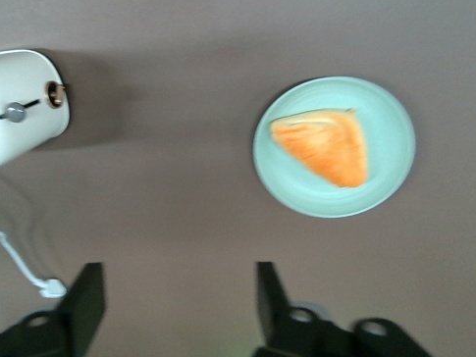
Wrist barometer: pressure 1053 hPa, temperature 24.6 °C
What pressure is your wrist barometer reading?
1053 hPa
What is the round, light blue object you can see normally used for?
Serving food
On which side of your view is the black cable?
The cable is white, on the left
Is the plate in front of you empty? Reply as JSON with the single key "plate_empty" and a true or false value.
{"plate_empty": false}
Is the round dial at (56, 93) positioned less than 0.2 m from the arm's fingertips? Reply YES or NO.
NO
